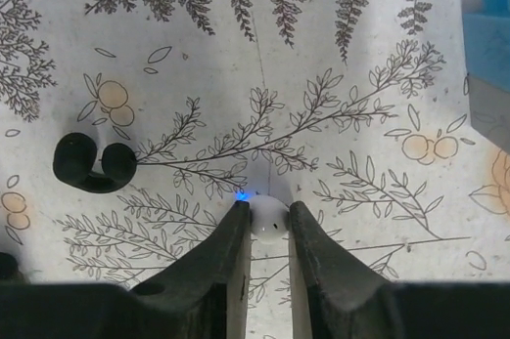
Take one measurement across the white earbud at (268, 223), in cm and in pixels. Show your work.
Actual span ≈ 1.7 cm
Edge pixels: (268, 195), (268, 242)
Span in pixels = 242 - 195 = 47 px
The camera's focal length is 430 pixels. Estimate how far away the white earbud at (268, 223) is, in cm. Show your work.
Distance = focal length · actual span / span in pixels = 430 · 1.7 / 47 = 15.6 cm
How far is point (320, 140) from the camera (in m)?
0.147
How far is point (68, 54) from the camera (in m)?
0.139
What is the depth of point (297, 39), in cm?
13.5
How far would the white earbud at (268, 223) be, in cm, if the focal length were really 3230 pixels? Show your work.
Distance = focal length · actual span / span in pixels = 3230 · 1.7 / 47 = 116.8 cm
